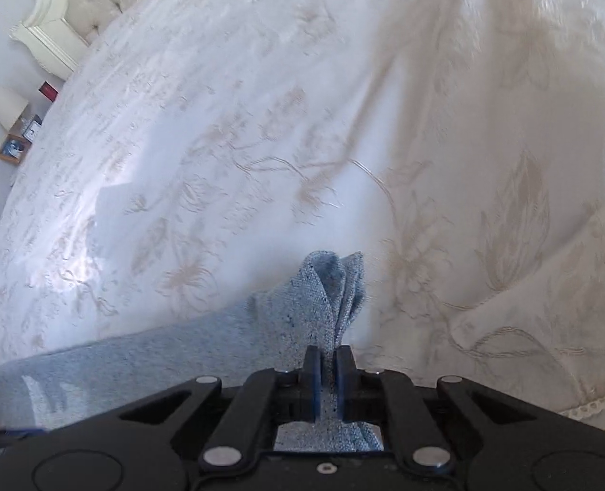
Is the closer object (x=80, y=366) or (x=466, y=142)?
(x=466, y=142)

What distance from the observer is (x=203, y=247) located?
30.8 cm

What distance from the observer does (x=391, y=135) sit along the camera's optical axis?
0.247 m

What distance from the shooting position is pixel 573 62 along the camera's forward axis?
113 millimetres

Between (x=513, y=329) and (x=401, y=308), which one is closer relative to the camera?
(x=513, y=329)

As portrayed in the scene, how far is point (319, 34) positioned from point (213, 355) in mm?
364

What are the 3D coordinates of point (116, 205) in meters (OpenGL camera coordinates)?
(-0.248, 0.057, -0.429)

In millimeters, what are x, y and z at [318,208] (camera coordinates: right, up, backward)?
(12, 27, -263)

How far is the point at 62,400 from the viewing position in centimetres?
32.5

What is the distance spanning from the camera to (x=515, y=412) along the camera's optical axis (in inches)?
2.55

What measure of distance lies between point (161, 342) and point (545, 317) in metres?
0.287

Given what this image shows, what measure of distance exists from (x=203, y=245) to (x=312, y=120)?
5.79 inches

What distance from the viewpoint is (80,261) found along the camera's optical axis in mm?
424

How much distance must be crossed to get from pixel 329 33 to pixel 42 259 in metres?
0.577

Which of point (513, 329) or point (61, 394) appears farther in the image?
point (61, 394)

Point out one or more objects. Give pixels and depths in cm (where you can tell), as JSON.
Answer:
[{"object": "pants", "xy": [320, 297]}, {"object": "lamp shade", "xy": [9, 104]}, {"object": "bedspread", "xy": [464, 146], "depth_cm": 18.8}]

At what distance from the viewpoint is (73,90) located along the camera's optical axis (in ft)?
3.785

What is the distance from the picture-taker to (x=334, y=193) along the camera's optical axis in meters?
0.261
